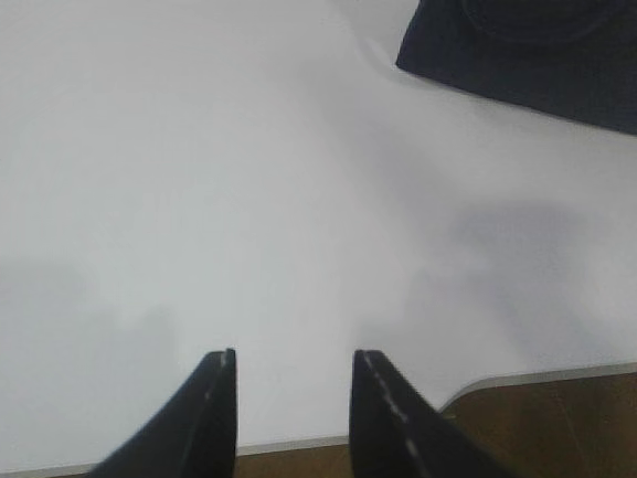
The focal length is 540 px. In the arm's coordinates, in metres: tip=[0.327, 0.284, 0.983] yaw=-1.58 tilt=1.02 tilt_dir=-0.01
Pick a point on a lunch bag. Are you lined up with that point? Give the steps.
Lunch bag: pixel (528, 54)
Spot straight below the gripper: below the image
Error right in the image: about 0.183 m
Error up in the image: about 0.332 m
Image right, in the arm's axes = (cos(yaw), sin(yaw)) = (cos(-1.58), sin(-1.58)) = (-0.009, -1.000)
Image up, in the arm's axes = (-sin(yaw), cos(yaw)) = (1.000, -0.009)
Move = error right * image right + error up * image up = 0.183 * (-0.009, -1.000) + 0.332 * (1.000, -0.009) = (0.330, -0.186) m
New position = tip + move = (0.327, 0.284) + (0.330, -0.186) = (0.657, 0.098) m
Length of the move = sqrt(0.330^2 + (-0.186)^2) = 0.379 m
Lined up (within 0.02 m)? 0.379 >= 0.02, so no
